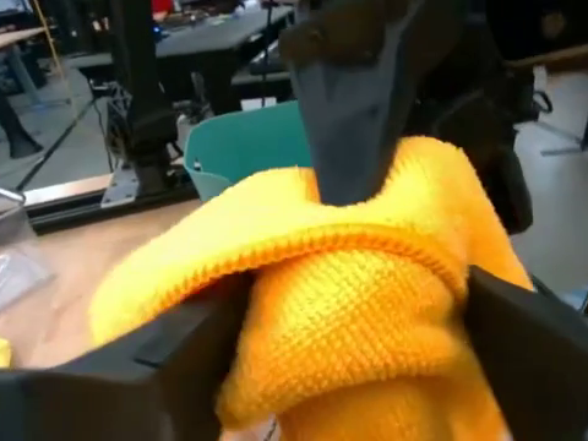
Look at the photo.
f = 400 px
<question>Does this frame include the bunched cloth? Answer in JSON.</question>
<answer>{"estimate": true}</answer>
